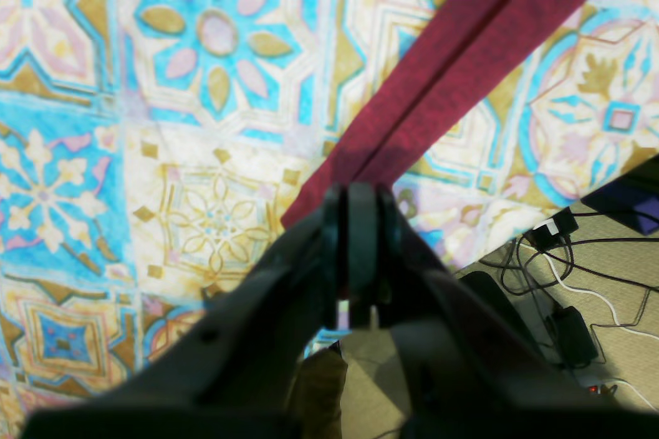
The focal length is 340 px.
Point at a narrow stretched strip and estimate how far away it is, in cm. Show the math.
Location: (446, 81)
Edges: (393, 70), (449, 128)
Span in pixels = √((449 − 393)² + (128 − 70)²) = 81 px
Physical span ≈ 3.5 cm
Depth = focal length × physical span / span in pixels = 340 × 3.5 / 81 = 14.7 cm
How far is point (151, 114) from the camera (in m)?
0.155
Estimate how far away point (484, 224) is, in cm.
16.5
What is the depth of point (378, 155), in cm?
15.0
